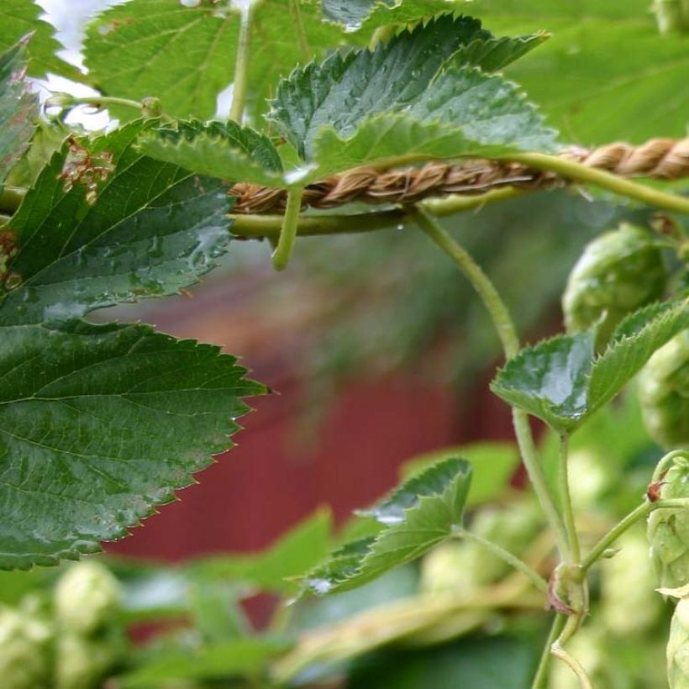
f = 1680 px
(1) distance camera the green vine stem at 510,351
Say it as you would aloud.
Solution: Three hundred eighty-nine millimetres.
(2) What is the true length of the dark green leaf at 402,528, not its size in pixels? Say it as you would aloud.
Solution: Forty-six millimetres.
(3) Depth estimate for the large serrated leaf at 373,80, please. Say it as you would aloud.
Solution: Three hundred fifty millimetres.
